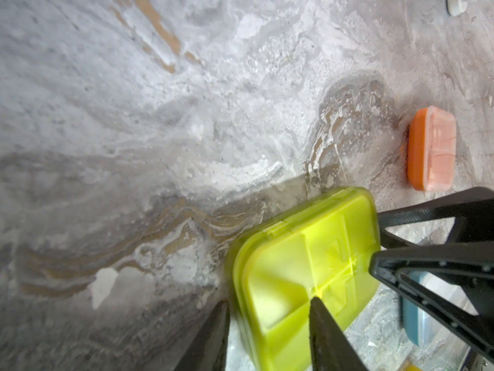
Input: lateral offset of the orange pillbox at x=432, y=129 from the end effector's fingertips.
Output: 14.0 cm right
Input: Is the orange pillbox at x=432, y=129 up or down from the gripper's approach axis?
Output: up
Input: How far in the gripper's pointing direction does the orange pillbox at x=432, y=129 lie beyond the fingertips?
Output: 11.6 cm
